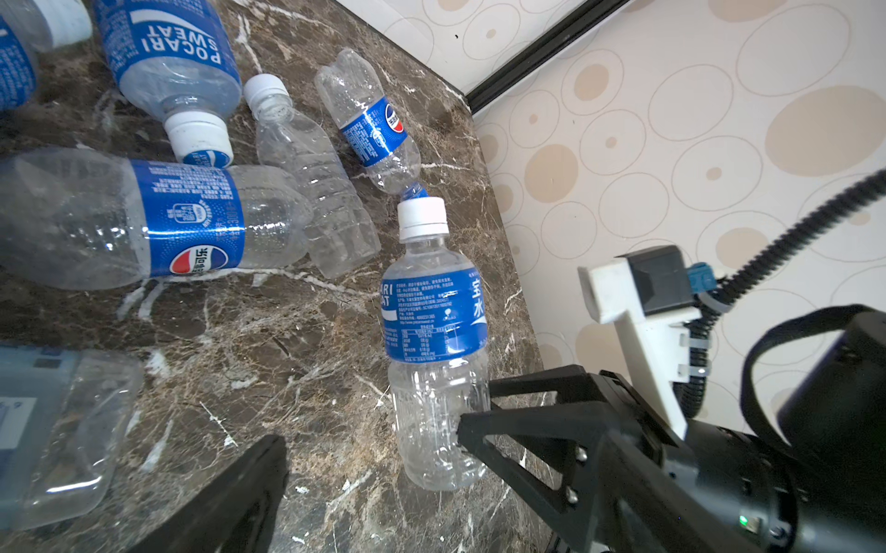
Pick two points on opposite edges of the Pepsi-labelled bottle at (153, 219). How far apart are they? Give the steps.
Real size ~ 5.3 cm
Endpoints: (150, 276), (158, 162)
Size in pixels = sqrt((158 - 150)**2 + (276 - 162)**2) = 114 px
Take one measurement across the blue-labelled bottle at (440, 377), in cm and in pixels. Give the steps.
Real size ~ 15.6 cm
Endpoints: (421, 197), (452, 489)
Size in pixels = sqrt((452 - 421)**2 + (489 - 197)**2) = 294 px
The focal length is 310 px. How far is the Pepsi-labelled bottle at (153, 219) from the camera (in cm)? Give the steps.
Depth = focal length * real size / size in pixels = 310 * 5.3 / 114 = 14.4 cm
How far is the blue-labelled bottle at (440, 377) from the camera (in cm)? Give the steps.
Depth = focal length * real size / size in pixels = 310 * 15.6 / 294 = 16.4 cm
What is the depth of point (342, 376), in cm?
25.8
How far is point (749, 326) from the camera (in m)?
0.458
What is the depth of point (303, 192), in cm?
22.8
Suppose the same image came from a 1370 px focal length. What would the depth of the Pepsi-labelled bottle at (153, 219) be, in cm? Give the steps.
Depth = focal length * real size / size in pixels = 1370 * 5.3 / 114 = 63.7 cm
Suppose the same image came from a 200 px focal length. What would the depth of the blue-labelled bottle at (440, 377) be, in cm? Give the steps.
Depth = focal length * real size / size in pixels = 200 * 15.6 / 294 = 10.6 cm
